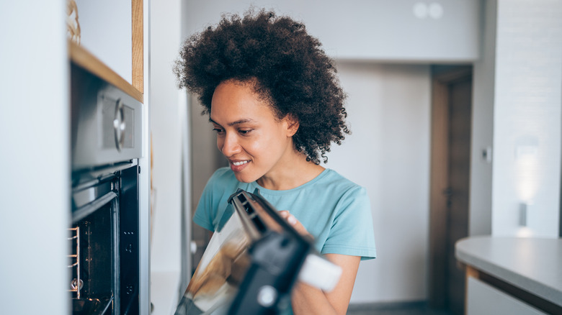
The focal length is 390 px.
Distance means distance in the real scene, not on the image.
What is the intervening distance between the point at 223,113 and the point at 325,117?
17.2 inches

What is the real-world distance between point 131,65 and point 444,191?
380 cm

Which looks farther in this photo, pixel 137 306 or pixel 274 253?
pixel 137 306

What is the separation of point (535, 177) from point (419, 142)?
3.64 ft

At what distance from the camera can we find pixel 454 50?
10.7 ft

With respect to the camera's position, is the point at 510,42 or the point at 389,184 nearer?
the point at 510,42

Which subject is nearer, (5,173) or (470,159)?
(5,173)

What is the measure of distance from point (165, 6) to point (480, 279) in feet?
7.42

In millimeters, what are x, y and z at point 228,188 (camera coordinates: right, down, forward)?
(-185, 107, 1354)

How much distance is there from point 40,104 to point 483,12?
12.1ft

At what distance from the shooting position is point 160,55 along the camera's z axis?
77.2 inches

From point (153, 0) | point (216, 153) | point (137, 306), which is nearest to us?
point (137, 306)

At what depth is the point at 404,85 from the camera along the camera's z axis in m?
3.99

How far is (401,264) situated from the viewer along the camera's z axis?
13.3 feet

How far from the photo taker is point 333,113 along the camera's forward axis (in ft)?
4.45

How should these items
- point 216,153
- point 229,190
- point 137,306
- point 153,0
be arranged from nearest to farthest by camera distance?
point 137,306
point 229,190
point 153,0
point 216,153

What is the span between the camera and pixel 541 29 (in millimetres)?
3184

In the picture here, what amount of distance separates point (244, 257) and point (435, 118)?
3872 mm

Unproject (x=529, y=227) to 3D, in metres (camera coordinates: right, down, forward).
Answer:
(2.05, 0.58, 3.20)

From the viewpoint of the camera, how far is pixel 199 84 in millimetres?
1349

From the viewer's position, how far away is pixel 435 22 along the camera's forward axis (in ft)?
10.6

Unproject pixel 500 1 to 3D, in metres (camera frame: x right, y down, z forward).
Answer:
(1.74, -1.24, 3.08)

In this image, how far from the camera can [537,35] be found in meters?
3.18
